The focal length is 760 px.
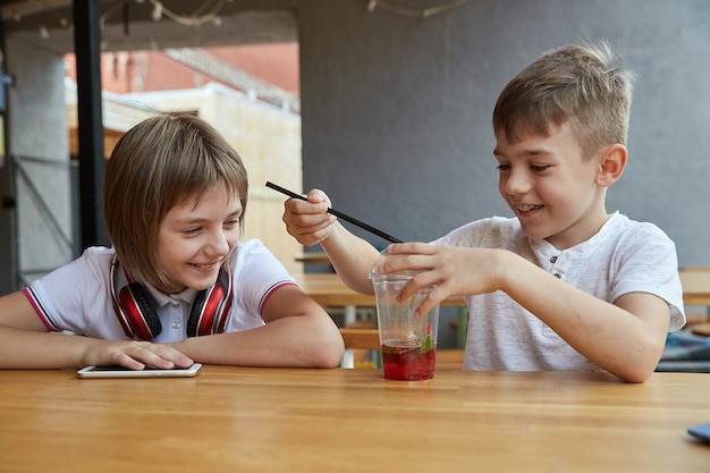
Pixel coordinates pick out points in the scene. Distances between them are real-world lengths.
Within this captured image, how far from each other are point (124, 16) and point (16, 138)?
63.4 inches

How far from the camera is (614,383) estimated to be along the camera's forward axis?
1077 mm

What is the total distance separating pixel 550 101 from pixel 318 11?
427 cm

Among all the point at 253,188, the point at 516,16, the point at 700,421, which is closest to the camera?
the point at 700,421

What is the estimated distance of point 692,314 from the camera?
4238mm

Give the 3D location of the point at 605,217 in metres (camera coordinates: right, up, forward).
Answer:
(0.49, 0.04, 1.50)

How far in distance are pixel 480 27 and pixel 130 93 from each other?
11693 millimetres

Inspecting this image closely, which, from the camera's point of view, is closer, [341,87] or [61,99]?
[341,87]

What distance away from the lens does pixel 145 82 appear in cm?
1703

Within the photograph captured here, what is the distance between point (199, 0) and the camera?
565cm

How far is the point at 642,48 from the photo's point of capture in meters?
4.98

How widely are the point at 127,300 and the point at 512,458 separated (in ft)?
3.13

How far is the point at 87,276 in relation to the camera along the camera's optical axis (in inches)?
60.4

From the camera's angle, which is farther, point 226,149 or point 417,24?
point 417,24

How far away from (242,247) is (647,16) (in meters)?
4.26

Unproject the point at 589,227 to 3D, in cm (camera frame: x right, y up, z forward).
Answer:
(46, 2, 149)

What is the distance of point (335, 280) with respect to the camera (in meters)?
3.19

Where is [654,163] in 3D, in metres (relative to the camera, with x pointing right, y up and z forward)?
(1.97, 0.48, 4.97)

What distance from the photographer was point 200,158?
1.42 metres

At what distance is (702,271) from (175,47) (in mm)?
4795

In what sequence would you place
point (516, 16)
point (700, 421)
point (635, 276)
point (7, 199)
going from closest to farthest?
point (700, 421), point (635, 276), point (516, 16), point (7, 199)

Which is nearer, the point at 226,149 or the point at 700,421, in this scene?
the point at 700,421

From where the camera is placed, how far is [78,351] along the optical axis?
1286 millimetres
